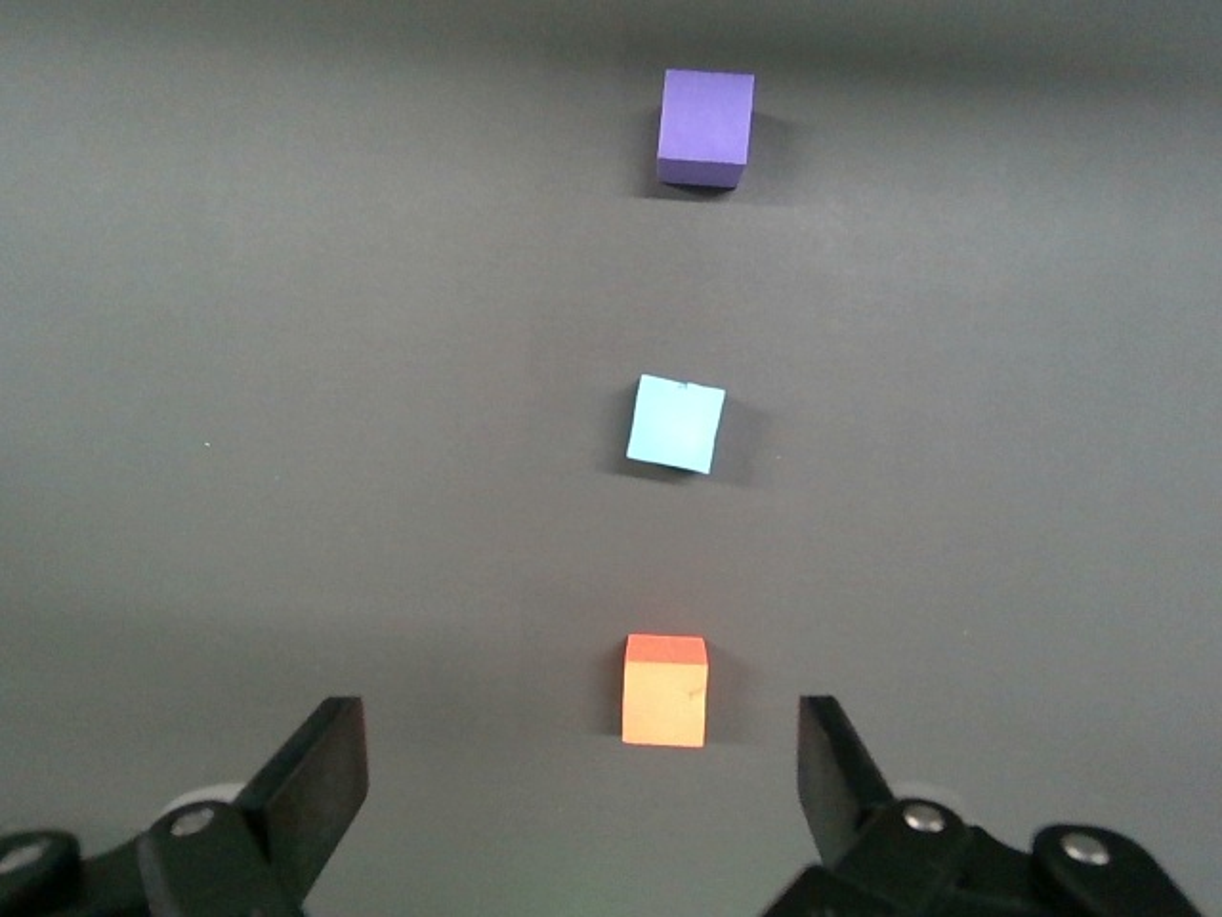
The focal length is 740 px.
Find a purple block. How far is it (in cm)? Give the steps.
Pixel: (707, 106)
Edges: (662, 125), (749, 132)
Apparent size = sqrt((749 - 662)**2 + (132 - 125)**2) = 87 px
Actual size ~ 6.1 cm
Distance = focal length * actual size / apparent size = 740 * 6.1 / 87 = 51.9 cm
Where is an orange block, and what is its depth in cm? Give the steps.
Pixel: (663, 667)
Edges: (662, 743), (667, 636)
Apparent size = sqrt((667 - 662)**2 + (743 - 636)**2) = 107 px
Actual size ~ 7.9 cm
Distance = focal length * actual size / apparent size = 740 * 7.9 / 107 = 54.6 cm
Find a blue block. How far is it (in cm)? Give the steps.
Pixel: (676, 415)
Edges: (667, 464), (683, 382)
Apparent size = sqrt((683 - 667)**2 + (464 - 382)**2) = 84 px
Actual size ~ 6.0 cm
Distance = focal length * actual size / apparent size = 740 * 6.0 / 84 = 52.9 cm
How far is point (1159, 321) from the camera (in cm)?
55.2
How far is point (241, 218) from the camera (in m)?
0.586
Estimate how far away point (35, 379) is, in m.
0.607
